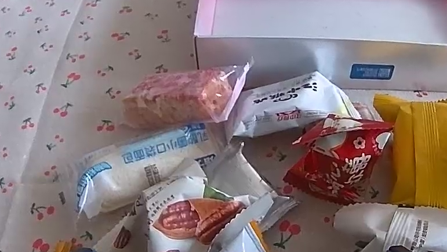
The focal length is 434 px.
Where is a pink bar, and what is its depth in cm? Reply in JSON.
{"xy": [178, 100], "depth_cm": 26.2}
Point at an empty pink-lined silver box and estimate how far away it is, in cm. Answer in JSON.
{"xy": [357, 62], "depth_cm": 29.2}
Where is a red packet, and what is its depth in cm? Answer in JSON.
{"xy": [335, 160], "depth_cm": 21.4}
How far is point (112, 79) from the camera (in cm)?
33.8
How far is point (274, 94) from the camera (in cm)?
27.5
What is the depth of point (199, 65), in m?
0.30
